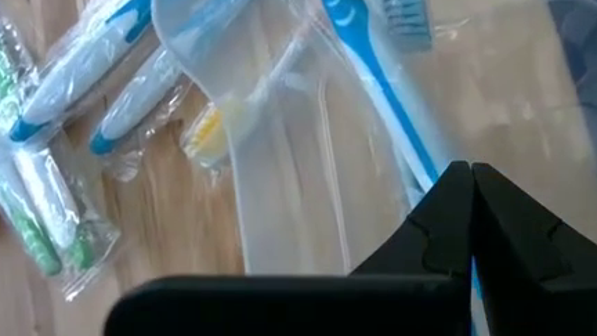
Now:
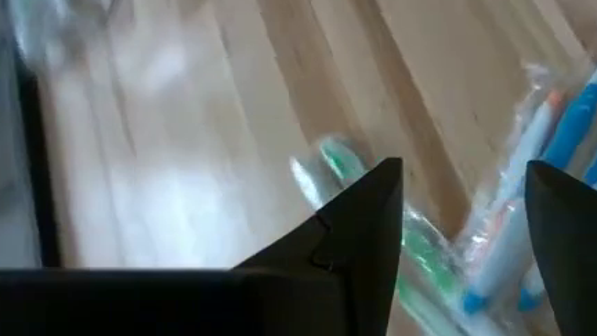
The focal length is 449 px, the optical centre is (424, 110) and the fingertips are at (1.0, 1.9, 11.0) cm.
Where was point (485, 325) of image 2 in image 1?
[33, 159]
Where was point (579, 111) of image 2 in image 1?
out of view
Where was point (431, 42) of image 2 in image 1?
out of view
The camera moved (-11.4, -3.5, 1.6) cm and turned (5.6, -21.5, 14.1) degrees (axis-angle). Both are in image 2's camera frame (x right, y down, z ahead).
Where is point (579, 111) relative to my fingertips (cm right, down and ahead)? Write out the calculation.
Same point in image 1: out of view, so can't triangulate
Depth ≈ 20.6 cm
Right of the camera = (x − centre x) × depth / focal length = (579 − 424) × 20.6 / 449 = 7.1 cm
Down from the camera = (y − centre y) × depth / focal length = (111 − 110) × 20.6 / 449 = 0.0 cm
Offset = (right, down, depth) − fingertips = (7.1, 0.0, 20.6) − (1.0, 1.9, 11.0) = (6.1, -1.9, 9.6) cm
If I closed now, would that point be between the fingertips? no
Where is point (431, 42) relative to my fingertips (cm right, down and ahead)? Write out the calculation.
Same point in image 1: out of view, so can't triangulate
Depth ≈ 25.9 cm
Right of the camera = (x − centre x) × depth / focal length = (431 − 424) × 25.9 / 449 = 0.4 cm
Down from the camera = (y − centre y) × depth / focal length = (42 − 110) × 25.9 / 449 = -3.9 cm
Offset = (right, down, depth) − fingertips = (0.4, -3.9, 25.9) − (1.0, 1.9, 11.0) = (-0.6, -5.8, 14.9) cm
If I closed now, would that point be between the fingertips? no
